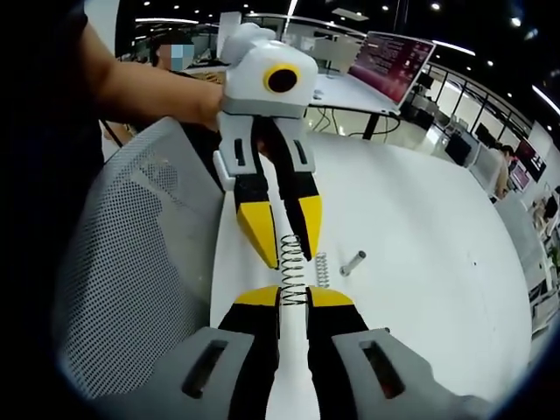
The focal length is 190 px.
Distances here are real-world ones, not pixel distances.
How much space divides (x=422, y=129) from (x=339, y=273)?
554.1 centimetres

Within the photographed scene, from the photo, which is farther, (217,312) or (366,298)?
(366,298)

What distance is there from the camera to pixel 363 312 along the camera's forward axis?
0.211m

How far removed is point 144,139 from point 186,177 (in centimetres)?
9.2

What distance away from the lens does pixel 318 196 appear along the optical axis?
0.478 ft

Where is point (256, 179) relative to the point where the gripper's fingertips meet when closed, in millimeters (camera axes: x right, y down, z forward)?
(-26, -81, 5)

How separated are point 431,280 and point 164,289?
42.8 cm

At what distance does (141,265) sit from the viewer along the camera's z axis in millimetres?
152

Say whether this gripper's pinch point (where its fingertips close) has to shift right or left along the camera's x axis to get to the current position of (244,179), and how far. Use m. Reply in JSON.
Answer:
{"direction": "left", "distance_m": 0.034}

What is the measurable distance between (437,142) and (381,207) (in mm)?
5077

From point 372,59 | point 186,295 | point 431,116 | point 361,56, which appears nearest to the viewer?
point 186,295

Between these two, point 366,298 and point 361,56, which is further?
point 361,56

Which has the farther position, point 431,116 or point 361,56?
point 431,116

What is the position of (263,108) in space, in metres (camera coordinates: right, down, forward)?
(-0.019, -0.083, 0.139)

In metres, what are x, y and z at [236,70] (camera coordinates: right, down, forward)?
(-0.036, -0.097, 0.102)

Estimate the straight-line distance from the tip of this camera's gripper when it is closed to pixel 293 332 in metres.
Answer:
0.113

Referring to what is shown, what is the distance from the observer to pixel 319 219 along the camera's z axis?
141 millimetres

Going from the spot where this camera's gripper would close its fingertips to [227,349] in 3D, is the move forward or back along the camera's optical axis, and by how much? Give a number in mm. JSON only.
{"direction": "back", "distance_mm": 80}

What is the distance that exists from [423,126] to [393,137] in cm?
240.1

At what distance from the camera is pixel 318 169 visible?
40.9cm

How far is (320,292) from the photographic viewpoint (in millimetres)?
97

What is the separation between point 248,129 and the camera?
139mm

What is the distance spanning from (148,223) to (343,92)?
522 mm

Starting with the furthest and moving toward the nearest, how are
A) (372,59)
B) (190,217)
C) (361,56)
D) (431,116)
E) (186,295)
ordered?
(431,116) > (361,56) > (372,59) > (190,217) > (186,295)

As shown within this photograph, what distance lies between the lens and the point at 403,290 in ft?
0.769

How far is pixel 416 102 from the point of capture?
139.21 inches

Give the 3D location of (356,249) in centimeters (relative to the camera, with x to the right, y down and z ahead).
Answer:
(11.2, 6.9, 28.0)
